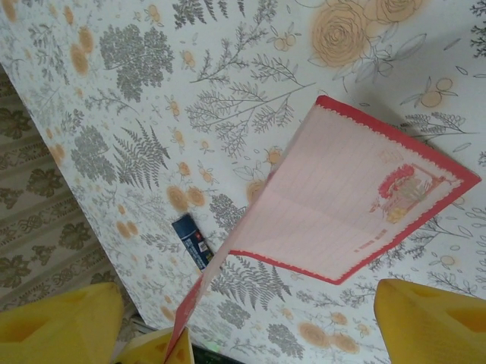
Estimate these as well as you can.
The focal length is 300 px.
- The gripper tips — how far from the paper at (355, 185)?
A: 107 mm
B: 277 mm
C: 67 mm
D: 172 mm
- D: 172 mm
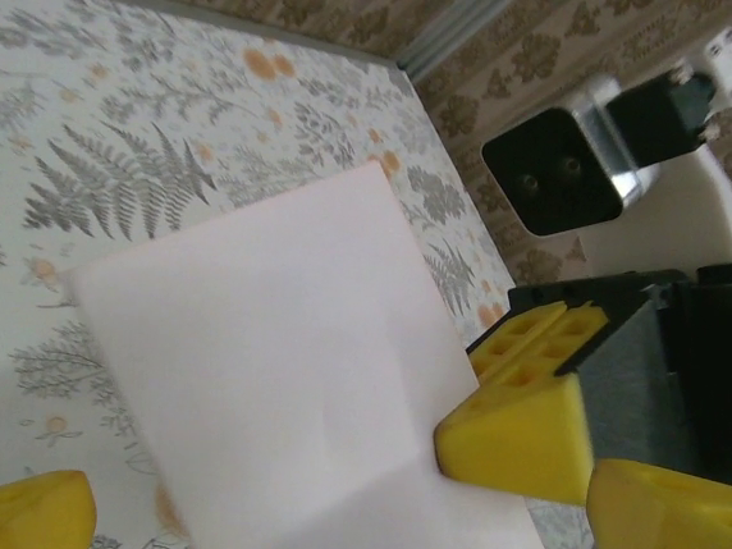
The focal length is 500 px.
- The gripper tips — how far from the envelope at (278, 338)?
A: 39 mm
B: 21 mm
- A: 39 mm
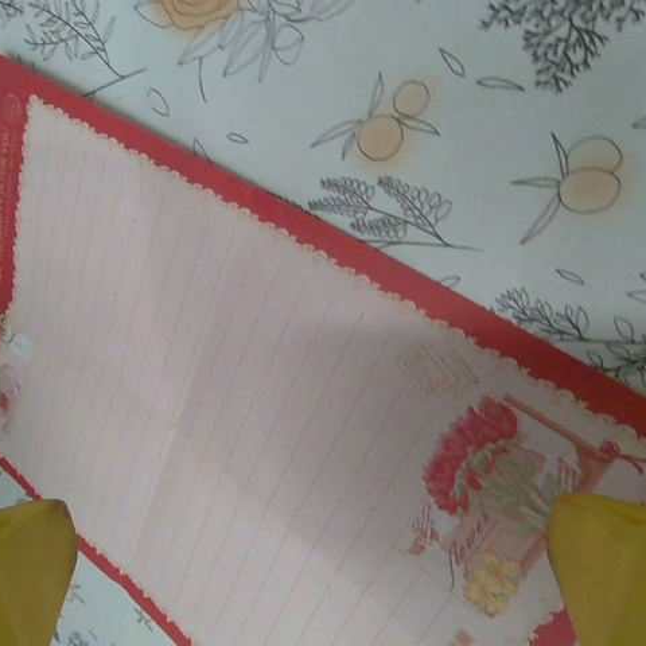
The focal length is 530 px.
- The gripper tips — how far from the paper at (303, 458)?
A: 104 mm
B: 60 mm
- B: 60 mm
